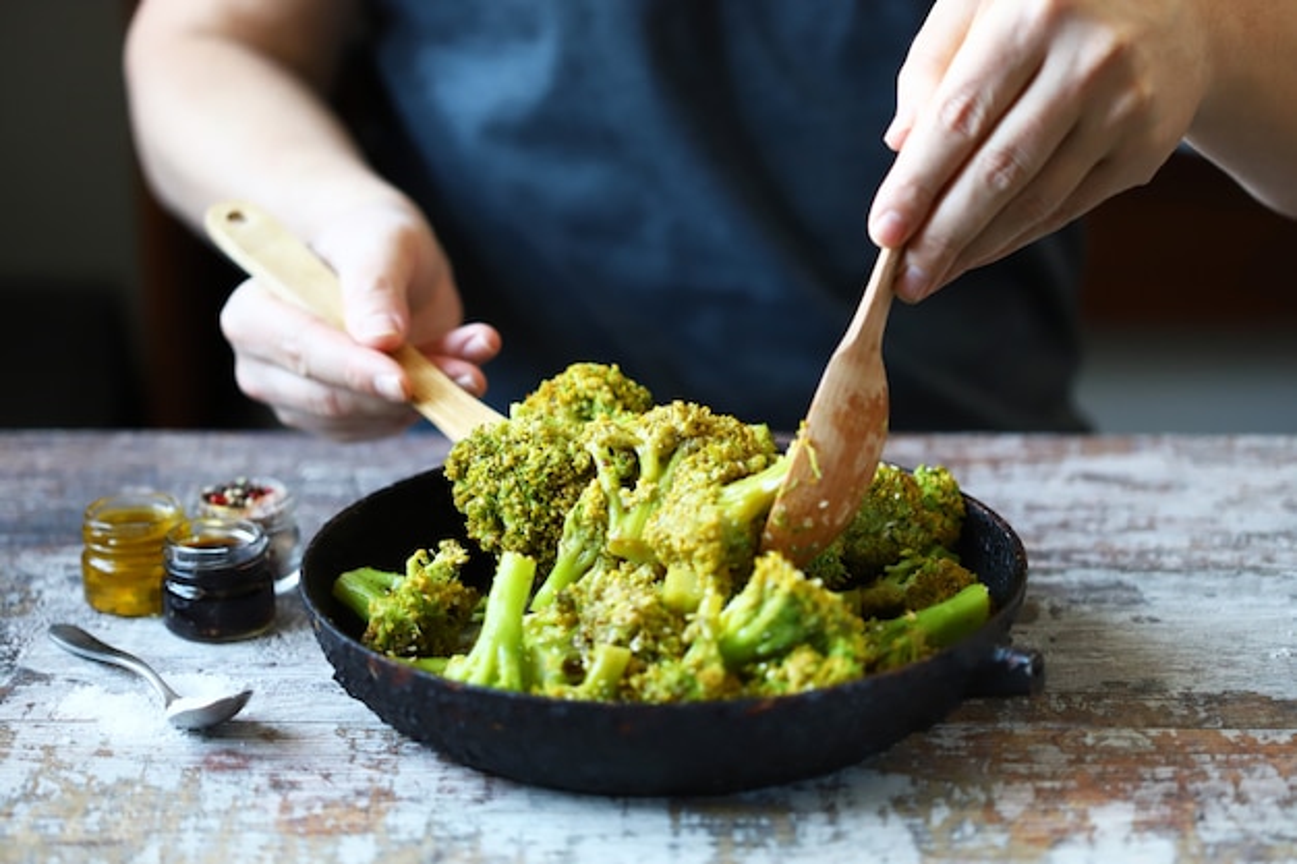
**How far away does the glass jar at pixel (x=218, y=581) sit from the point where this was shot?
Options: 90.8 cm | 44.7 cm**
90.8 cm

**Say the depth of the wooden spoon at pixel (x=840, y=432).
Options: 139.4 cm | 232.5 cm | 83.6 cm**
83.6 cm

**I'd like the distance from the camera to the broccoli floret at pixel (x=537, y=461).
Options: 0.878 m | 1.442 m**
0.878 m

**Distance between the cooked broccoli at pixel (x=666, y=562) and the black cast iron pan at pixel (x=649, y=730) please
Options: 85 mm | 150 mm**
85 mm

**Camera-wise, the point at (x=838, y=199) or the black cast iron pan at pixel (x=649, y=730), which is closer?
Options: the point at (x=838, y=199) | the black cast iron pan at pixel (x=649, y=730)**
the black cast iron pan at pixel (x=649, y=730)

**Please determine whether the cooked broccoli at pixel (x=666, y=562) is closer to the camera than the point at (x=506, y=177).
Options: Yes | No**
Yes

